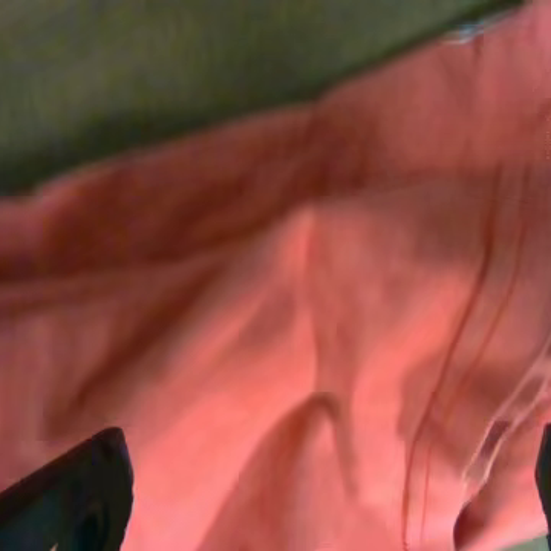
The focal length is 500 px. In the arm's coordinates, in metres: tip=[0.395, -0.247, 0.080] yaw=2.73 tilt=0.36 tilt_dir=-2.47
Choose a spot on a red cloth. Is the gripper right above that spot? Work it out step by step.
Red cloth: pixel (297, 293)
Spot straight below the gripper: (298, 351)
Gap right in the image ≈ 0.000 m
Gap up in the image ≈ 0.020 m
Image right, in the arm's axes = (cos(yaw), sin(yaw)) = (cos(2.73), sin(2.73)) = (-0.916, 0.400)
Image up, in the arm's axes = (-sin(yaw), cos(yaw)) = (-0.400, -0.916)
Move = gap right × image right + gap up × image up = 0.000 × (-0.916, 0.400) + 0.020 × (-0.400, -0.916) = (-0.008, -0.018) m
New position = tip + move = (0.395, -0.247) + (-0.008, -0.018) = (0.387, -0.265) m
Distance to move = √((-0.008)² + (-0.018)²) = 0.01970 m
Lined up (within 0.02 m)? 0.01970 < 0.02, so yes
